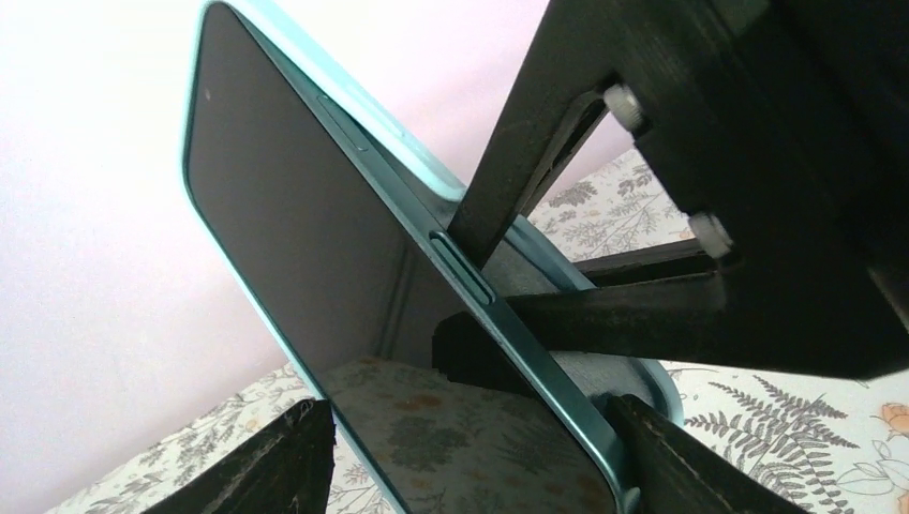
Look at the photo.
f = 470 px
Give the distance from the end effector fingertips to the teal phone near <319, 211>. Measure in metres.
0.058 m.

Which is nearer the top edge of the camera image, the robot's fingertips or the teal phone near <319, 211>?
The teal phone near <319, 211>.

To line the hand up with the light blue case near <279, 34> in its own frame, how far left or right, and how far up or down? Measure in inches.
Left: 1.6 in / up: 2.9 in.

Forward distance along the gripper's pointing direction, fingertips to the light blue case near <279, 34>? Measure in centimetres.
3.8 cm.

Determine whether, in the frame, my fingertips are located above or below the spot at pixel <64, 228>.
Below.

